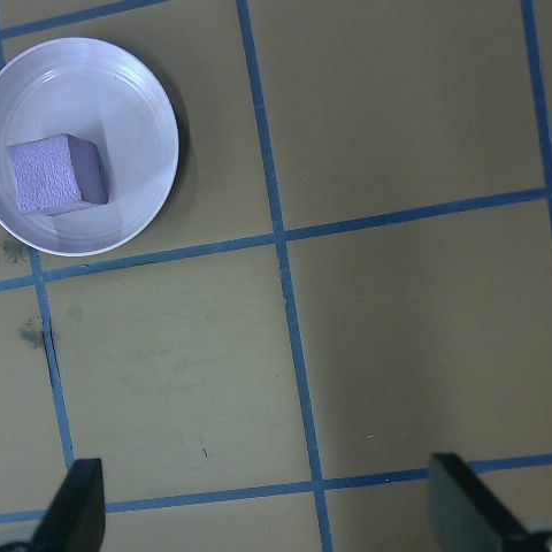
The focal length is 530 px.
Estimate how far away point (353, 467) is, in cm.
49.6
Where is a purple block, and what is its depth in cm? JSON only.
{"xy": [58, 169], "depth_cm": 44.6}
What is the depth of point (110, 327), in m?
0.517
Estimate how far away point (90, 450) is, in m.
0.527
